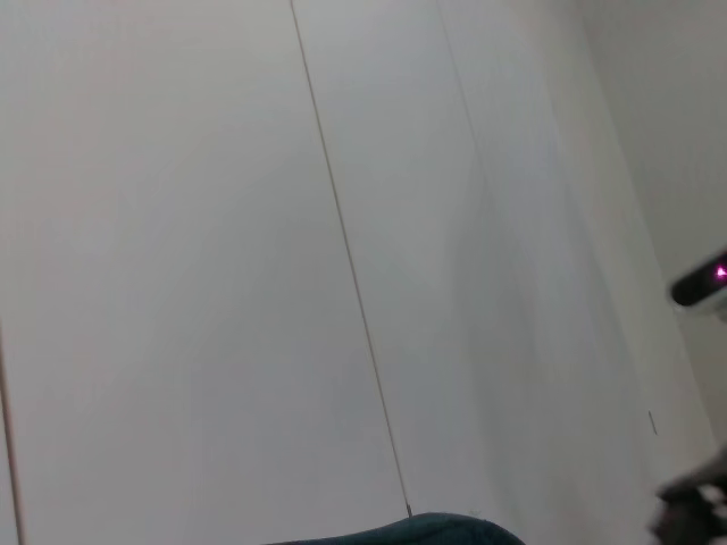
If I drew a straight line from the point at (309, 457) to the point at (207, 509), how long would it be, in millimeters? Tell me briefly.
The distance from the point at (309, 457) to the point at (207, 509) is 118 mm.
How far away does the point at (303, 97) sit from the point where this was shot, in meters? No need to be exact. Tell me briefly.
The distance between the lens and the point at (303, 97) is 0.78 m.
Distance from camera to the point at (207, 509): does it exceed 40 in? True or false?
False.
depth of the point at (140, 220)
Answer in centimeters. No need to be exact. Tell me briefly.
Measured from the camera, the point at (140, 220) is 56 cm away.
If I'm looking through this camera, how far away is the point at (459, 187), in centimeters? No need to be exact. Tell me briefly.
The camera sees the point at (459, 187) at a depth of 99 cm.
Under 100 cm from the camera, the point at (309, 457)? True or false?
True.
